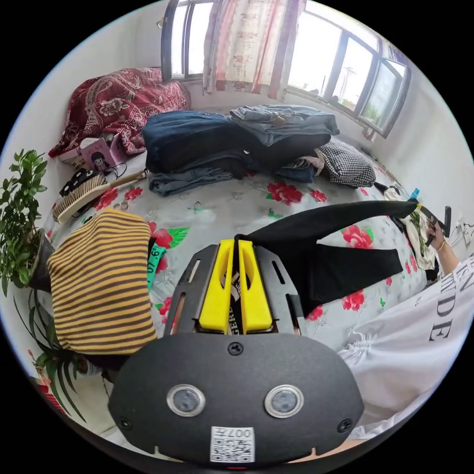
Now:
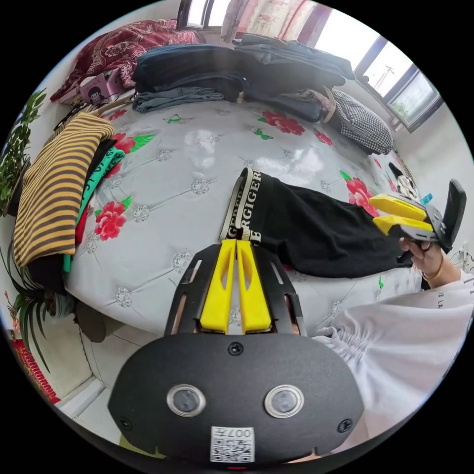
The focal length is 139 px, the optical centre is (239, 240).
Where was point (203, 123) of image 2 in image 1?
[226, 212]
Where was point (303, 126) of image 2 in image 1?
[300, 190]
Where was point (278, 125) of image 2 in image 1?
[282, 198]
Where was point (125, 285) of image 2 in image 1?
hidden
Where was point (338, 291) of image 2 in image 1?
[348, 322]
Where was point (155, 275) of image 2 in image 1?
hidden
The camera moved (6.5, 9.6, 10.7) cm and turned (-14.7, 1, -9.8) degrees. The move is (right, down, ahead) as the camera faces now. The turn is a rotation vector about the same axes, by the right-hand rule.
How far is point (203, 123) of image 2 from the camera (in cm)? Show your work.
Match in image 1: (226, 212)
Lens distortion: too large to triangulate
Estimated depth ~ 26.1 cm
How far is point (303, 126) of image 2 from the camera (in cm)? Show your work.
Match in image 1: (300, 190)
Lens distortion: too large to triangulate
Estimated depth ~ 33.3 cm
